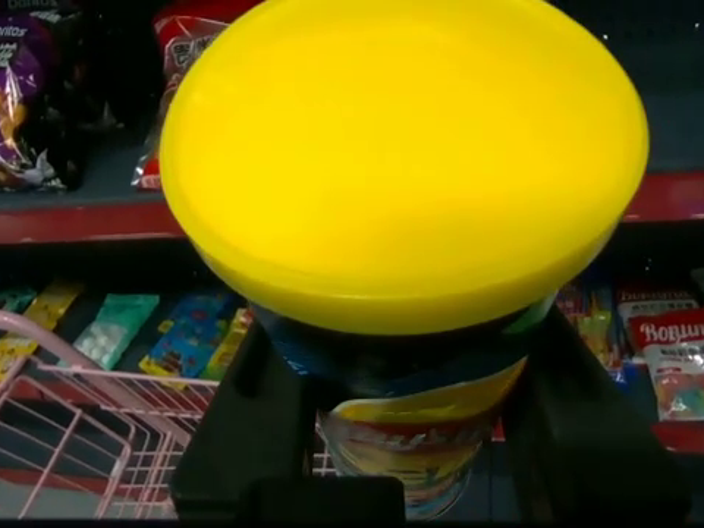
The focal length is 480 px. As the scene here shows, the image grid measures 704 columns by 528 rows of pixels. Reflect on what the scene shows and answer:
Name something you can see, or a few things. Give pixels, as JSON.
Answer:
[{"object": "held canister", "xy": [401, 147]}, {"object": "pink cart", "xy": [57, 348]}]

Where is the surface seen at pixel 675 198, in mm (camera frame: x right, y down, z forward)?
(268, -54, 386)

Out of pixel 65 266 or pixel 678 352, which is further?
pixel 65 266

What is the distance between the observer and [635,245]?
797mm

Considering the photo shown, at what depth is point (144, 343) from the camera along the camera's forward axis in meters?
0.898

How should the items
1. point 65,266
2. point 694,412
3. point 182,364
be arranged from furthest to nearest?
point 65,266, point 182,364, point 694,412

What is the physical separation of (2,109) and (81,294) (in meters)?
0.566

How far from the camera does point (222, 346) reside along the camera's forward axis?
85.2 centimetres

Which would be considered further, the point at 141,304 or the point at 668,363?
the point at 141,304

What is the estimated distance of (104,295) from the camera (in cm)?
103.6

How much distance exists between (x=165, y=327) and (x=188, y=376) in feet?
0.447

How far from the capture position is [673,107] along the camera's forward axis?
0.454m

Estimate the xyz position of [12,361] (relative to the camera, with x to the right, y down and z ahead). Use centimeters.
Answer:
(-67.2, 19.3, 95.0)

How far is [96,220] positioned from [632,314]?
30.16 inches

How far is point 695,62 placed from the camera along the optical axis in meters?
0.512

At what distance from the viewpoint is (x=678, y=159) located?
1.294 ft

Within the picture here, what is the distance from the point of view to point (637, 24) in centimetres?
57.8

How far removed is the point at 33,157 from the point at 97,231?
13.0cm
